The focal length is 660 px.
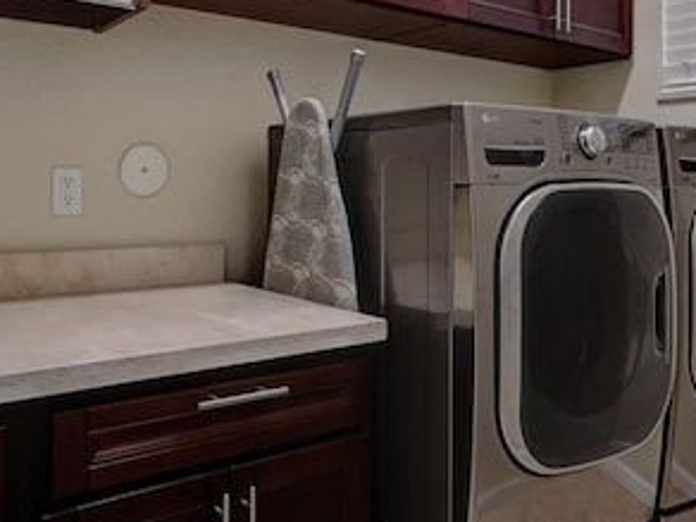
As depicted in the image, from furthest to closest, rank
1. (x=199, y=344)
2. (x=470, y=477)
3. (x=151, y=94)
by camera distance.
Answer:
(x=151, y=94) > (x=470, y=477) > (x=199, y=344)

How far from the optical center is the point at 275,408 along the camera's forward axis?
1222 millimetres

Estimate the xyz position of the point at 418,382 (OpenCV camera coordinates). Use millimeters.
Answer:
(132, 240, 1414)

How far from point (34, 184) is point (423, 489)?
1.12 metres

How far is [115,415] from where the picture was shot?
102cm

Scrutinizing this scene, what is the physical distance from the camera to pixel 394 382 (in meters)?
1.47

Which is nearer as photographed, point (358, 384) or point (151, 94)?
point (358, 384)

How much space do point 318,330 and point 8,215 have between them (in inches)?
32.4

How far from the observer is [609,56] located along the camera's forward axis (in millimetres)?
2522

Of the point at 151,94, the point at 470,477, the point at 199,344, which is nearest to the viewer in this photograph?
the point at 199,344

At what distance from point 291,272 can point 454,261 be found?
0.45 meters

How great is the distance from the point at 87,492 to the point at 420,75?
1.78 metres

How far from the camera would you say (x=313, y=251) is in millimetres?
1534

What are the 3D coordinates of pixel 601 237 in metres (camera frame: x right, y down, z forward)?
(0.54, -0.06, 1.53)

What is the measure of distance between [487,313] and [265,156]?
0.89m

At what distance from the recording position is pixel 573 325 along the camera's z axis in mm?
1493

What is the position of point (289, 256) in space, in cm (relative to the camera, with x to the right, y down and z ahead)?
(-15, -2, 161)

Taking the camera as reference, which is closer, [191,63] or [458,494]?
[458,494]

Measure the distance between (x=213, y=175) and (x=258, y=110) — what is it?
0.25 metres

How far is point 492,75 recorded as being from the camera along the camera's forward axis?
257cm

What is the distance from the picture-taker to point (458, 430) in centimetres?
135

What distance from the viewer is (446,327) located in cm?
134
